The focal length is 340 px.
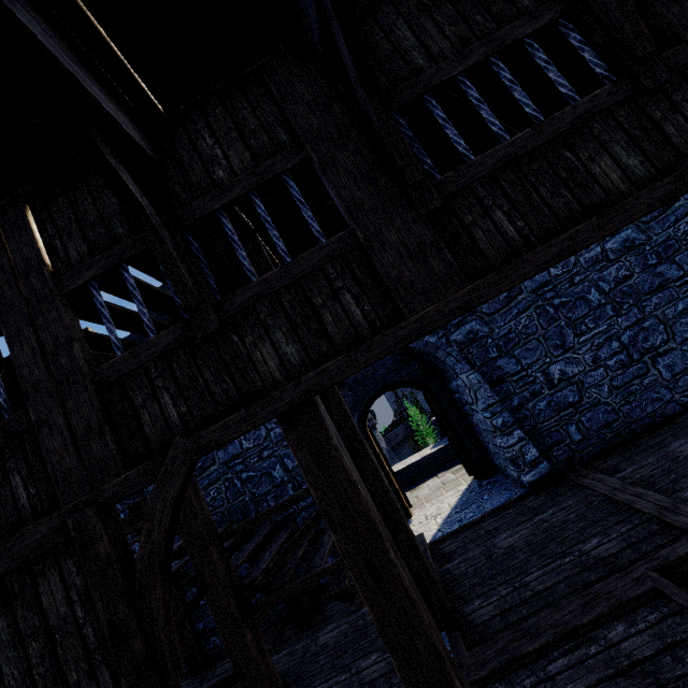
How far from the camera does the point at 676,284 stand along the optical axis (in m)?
6.50

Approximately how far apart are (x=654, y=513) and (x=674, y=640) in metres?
1.77

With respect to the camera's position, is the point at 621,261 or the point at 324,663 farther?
the point at 621,261

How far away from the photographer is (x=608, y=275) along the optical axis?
666 cm

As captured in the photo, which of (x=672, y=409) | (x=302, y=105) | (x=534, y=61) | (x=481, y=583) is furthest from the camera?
(x=672, y=409)

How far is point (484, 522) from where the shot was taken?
603 cm

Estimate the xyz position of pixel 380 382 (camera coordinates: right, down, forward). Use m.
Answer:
(0.85, 0.91, 8.16)

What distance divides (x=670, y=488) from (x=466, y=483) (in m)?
4.22

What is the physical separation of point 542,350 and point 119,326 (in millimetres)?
6973

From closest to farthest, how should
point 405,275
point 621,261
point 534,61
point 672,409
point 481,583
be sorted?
point 405,275
point 481,583
point 534,61
point 672,409
point 621,261

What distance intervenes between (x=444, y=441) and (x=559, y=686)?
850 cm

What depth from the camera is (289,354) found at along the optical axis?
2.71 metres

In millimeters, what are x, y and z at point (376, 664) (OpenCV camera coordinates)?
(394, 3859, 4137)

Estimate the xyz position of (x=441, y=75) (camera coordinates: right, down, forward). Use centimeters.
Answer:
(83, -228, 292)

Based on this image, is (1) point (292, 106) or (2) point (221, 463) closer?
(1) point (292, 106)

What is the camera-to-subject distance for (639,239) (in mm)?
6691

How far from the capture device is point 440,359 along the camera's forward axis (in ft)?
22.1

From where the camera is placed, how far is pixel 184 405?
2.74 metres

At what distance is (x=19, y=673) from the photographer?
2.55 metres

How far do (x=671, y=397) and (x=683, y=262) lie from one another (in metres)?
2.58

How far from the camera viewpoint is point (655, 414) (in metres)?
6.21

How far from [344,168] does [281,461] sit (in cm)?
563

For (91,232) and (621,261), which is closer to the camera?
(91,232)
